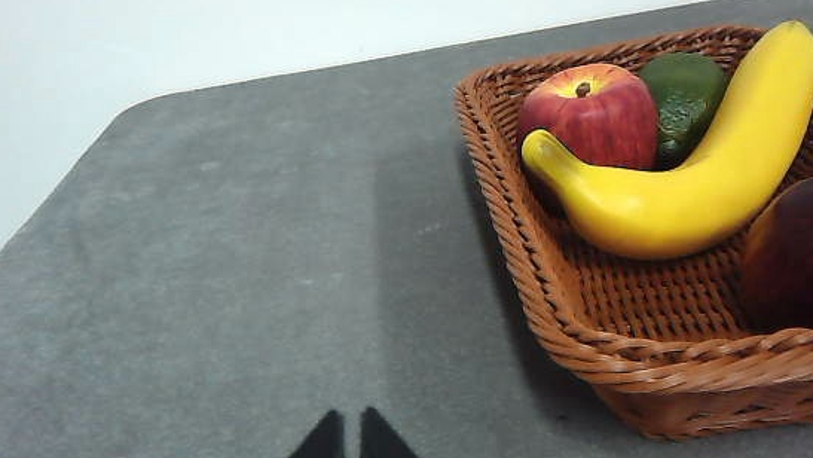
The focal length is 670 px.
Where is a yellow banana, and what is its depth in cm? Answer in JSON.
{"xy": [677, 213], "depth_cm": 28.9}
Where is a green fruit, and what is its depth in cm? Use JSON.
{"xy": [687, 84], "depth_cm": 35.9}
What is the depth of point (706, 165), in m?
0.303
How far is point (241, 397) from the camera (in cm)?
30.8
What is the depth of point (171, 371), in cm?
33.3
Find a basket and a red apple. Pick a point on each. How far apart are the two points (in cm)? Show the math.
Basket: pixel (644, 344), depth ≈ 20.2 cm
Red apple: pixel (598, 106), depth ≈ 32.4 cm
Offset in the image plane ≈ 10.5 cm
Depth offset = 32.4 − 20.2 = 12.2 cm
Total distance = √(offset in the image plane² + depth offset²) = √(10.5² + 12.2²) = 16.1 cm
